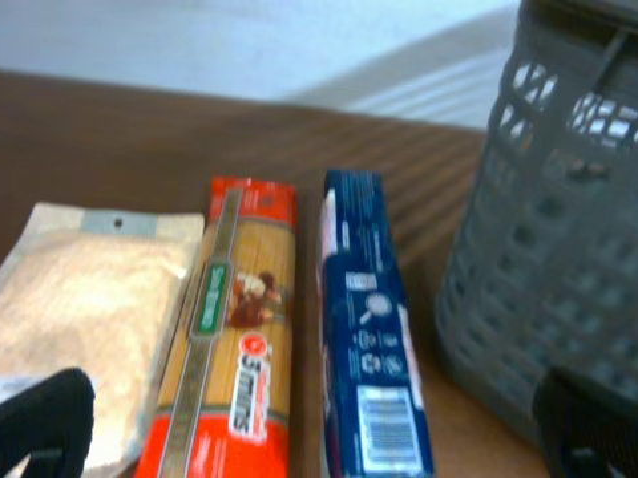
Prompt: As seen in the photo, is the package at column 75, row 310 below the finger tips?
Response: No.

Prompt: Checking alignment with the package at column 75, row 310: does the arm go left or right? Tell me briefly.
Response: Going by the photo, left.

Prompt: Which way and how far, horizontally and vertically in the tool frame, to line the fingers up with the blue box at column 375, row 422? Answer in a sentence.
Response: The gripper should go 2.6 centimeters right and 12.0 centimeters down.

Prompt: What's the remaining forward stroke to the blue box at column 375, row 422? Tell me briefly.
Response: Close to 9.5 centimeters.

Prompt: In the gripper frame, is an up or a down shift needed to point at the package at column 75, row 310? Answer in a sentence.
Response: For pointing at the package at column 75, row 310, the required vertical shift in the gripper frame is down.

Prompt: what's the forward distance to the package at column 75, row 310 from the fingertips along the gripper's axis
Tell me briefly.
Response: The package at column 75, row 310: 20.1 centimeters.

